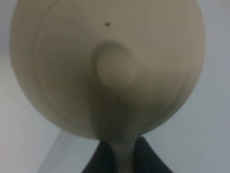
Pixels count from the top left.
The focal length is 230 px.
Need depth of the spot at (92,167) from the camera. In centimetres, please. About 8.8 cm from the camera.
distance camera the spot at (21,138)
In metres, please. Maybe 0.283 m.
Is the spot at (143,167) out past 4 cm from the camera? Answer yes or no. yes
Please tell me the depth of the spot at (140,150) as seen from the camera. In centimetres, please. Roughly 9.9 cm.
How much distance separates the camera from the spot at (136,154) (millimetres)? It's about 100 mm away.
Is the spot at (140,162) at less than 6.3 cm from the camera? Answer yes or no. no
